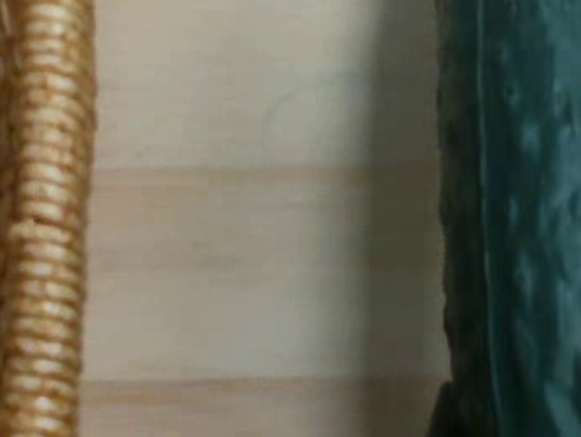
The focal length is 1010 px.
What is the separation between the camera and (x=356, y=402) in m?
0.21

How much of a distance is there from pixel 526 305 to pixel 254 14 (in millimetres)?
123

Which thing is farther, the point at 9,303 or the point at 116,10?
the point at 116,10

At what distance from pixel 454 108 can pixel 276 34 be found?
8.8cm

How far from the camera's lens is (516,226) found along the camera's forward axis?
145 millimetres

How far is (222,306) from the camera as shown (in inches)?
8.68

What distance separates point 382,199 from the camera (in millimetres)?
225

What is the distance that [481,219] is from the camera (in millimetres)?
149

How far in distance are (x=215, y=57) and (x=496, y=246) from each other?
11.0 centimetres

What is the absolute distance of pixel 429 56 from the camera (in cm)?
23.5

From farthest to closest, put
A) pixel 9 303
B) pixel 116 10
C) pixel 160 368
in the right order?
pixel 116 10, pixel 160 368, pixel 9 303

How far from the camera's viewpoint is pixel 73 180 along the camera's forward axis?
153mm

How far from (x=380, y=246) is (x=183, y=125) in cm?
5.2

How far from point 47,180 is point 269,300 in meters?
0.08

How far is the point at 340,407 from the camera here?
213 mm

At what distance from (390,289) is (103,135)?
73mm

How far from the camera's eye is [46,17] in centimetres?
15.7

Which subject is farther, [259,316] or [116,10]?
[116,10]

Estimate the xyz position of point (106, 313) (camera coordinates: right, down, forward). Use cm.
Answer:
(-3.9, 2.0, 22.1)

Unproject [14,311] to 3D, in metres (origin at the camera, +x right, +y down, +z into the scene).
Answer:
(-0.038, 0.013, 0.146)

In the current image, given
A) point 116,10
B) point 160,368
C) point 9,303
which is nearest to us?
point 9,303

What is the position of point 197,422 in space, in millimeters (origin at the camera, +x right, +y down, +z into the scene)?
(-19, 43, 214)
